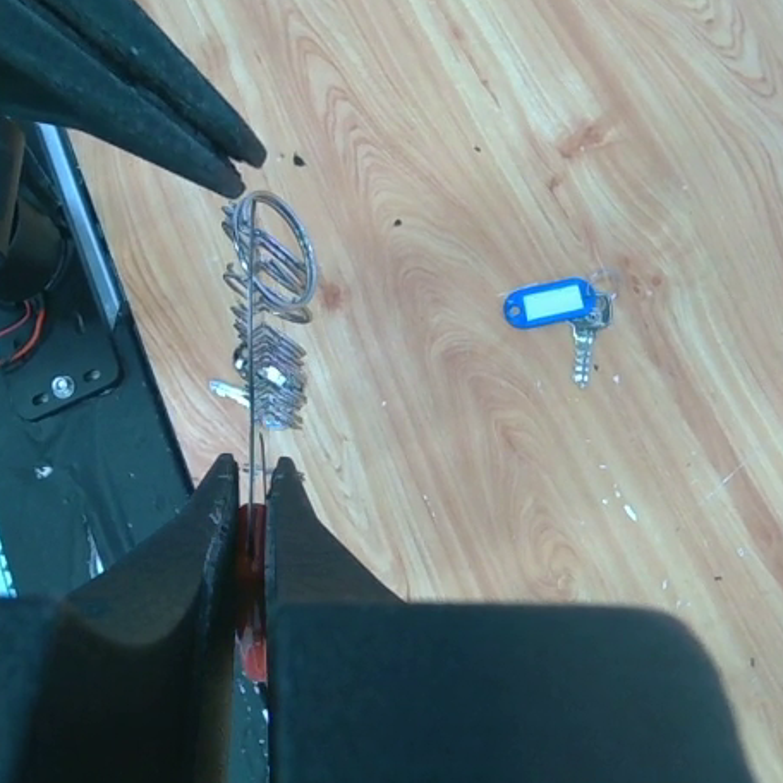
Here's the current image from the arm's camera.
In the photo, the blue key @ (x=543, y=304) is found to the right of the gripper.
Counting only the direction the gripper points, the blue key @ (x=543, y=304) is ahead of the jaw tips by 8.3 in.
